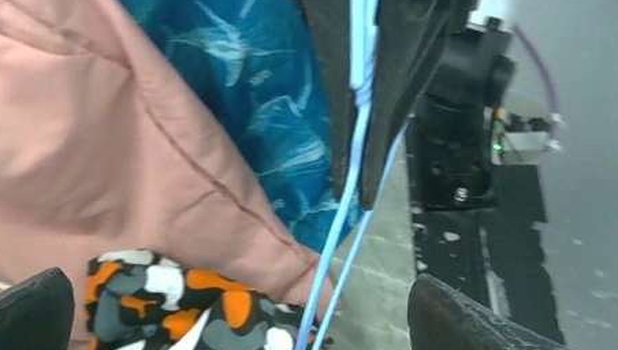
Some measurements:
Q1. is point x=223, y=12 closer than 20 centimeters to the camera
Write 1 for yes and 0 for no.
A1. 0

